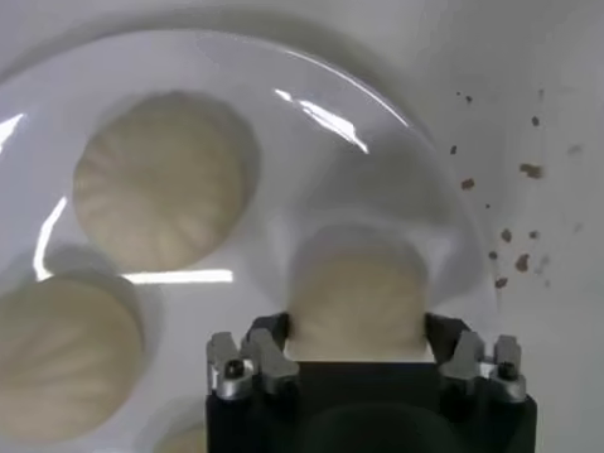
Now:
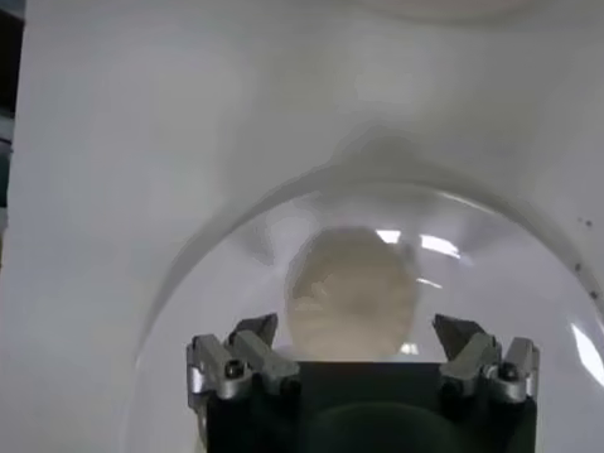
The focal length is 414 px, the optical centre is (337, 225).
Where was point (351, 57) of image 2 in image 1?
out of view
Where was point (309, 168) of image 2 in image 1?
[121, 25]
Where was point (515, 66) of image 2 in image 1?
out of view
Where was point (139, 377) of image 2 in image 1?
out of view
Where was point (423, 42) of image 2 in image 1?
out of view
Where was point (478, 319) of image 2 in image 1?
[333, 212]
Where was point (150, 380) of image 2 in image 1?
out of view
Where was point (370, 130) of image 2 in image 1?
out of view
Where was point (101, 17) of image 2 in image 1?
out of view
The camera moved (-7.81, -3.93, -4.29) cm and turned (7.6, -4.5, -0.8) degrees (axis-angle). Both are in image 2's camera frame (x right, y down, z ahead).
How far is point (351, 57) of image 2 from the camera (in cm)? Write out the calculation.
Same point in image 1: out of view, so can't triangulate
Depth by eye ≈ 29.0 cm
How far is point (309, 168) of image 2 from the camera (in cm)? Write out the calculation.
Same point in image 1: (121, 25)
Lens distortion: small
Corrected for the turn = (121, 25) rotated by (-7.6, 4.5, 0.8) degrees = (173, 92)
Disparity in x = 173 − 309 = -136 px
Pixels from centre = 173 − 337 = -164 px
Depth = (focal length × move right − pixels from centre × move ahead) ÷ disparity = (414 × (-7.81) − (-164) × (-4.29)) ÷ (-136) = (-3233.34 − 703.56) ÷ (-136) = -3936.9 ÷ (-136) = 28.9 cm
